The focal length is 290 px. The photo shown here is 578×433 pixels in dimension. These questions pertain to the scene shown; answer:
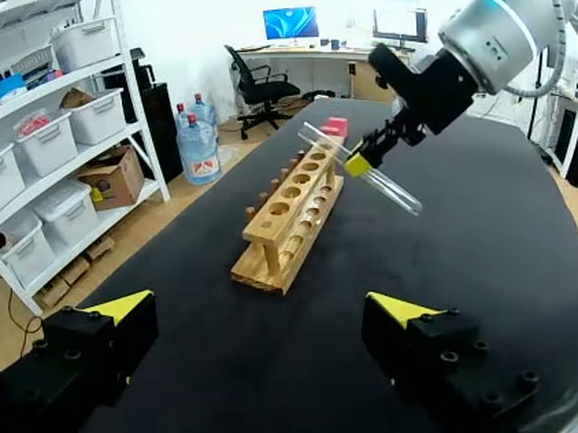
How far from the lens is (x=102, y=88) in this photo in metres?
1.541

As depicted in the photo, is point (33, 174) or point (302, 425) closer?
point (302, 425)

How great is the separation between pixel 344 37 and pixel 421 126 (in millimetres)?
2754

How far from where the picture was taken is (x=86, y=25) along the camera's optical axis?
894 millimetres

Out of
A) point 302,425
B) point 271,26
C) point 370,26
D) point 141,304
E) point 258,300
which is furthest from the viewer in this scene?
point 271,26

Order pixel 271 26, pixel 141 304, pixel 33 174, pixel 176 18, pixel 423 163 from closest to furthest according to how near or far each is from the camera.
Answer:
pixel 141 304, pixel 423 163, pixel 33 174, pixel 176 18, pixel 271 26

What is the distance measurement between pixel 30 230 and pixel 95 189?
48.1 cm

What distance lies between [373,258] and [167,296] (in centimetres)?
25.1

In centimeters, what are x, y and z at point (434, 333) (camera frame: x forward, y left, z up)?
(7.1, -4.2, -3.4)

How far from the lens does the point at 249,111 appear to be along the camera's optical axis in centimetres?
291.3

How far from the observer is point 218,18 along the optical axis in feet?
7.562

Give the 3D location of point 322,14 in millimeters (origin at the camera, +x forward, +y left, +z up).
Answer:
(2495, -413, 2109)

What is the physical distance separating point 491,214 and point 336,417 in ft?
1.252

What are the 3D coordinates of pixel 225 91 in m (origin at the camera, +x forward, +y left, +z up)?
(2.770, 0.653, 1.311)

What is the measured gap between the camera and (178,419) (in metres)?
0.195

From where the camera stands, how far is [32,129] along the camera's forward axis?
0.855 m

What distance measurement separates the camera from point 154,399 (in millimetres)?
209

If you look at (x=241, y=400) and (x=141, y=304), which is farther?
(x=241, y=400)

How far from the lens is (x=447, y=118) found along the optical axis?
260 millimetres

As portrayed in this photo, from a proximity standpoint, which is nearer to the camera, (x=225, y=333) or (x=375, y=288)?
(x=225, y=333)

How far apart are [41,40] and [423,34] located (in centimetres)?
306.7

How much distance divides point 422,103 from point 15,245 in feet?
5.154

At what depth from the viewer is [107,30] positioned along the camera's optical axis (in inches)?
39.80
